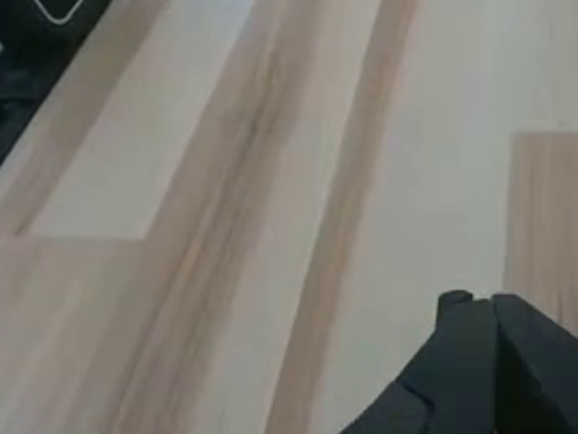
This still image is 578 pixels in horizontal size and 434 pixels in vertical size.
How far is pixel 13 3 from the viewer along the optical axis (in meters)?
0.221

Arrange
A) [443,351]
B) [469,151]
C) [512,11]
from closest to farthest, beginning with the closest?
1. [443,351]
2. [469,151]
3. [512,11]

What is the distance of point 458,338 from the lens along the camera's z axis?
0.084 meters

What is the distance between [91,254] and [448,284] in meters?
0.087

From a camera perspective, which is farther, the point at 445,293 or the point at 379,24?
the point at 379,24

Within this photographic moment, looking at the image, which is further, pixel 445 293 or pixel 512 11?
pixel 512 11

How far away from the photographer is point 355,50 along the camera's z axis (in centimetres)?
20.6

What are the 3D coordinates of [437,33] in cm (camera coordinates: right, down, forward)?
(4.4, -5.5, 20.2)

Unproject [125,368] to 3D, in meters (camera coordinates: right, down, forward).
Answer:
(-0.033, 0.032, 0.156)

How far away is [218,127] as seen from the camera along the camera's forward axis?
0.199 metres

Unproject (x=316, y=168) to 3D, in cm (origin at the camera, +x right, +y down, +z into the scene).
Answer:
(0.8, -1.2, 18.0)

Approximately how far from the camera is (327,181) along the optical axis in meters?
0.176

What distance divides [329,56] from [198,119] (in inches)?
1.66

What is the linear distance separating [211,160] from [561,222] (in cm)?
9.2

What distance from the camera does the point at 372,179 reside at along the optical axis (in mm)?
172

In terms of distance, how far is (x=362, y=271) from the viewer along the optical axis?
6.11 inches

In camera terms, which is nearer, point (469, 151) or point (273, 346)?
point (273, 346)

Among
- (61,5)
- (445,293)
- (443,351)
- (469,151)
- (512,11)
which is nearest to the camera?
(443,351)

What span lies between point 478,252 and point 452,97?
52mm

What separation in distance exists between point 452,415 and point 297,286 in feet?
0.307

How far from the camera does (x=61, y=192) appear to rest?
19.7 cm

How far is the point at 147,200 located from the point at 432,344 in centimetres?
11.8

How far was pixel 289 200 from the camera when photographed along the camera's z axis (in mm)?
175
